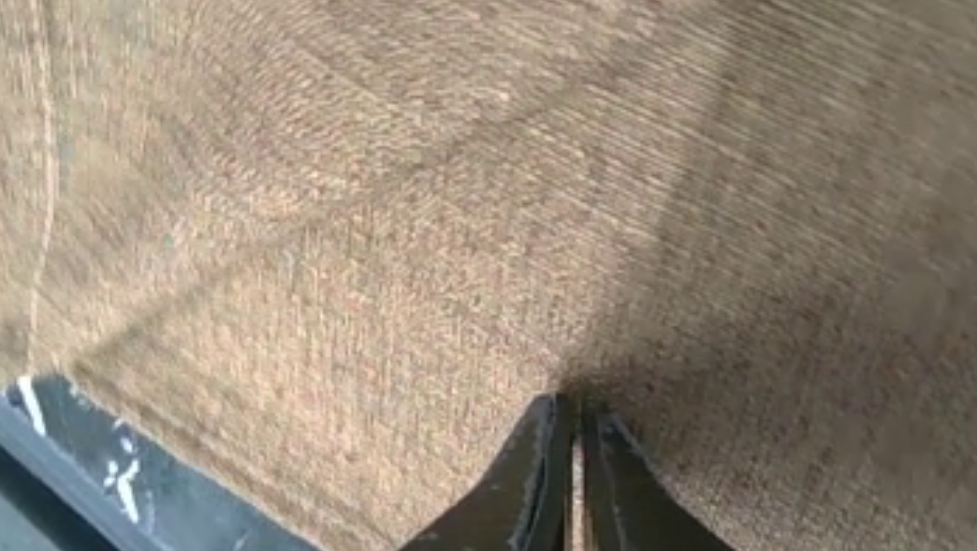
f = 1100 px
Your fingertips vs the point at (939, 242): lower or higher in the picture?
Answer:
Lower.
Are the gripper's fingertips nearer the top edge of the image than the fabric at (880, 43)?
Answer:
No.
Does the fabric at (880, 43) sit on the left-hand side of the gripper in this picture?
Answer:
No.
